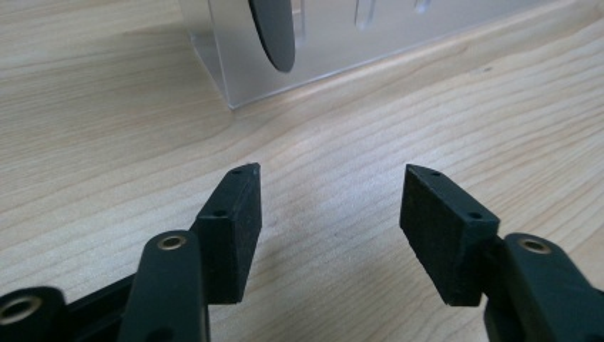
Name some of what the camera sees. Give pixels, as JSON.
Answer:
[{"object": "clear rack", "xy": [235, 77]}]

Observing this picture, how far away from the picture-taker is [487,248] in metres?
0.07
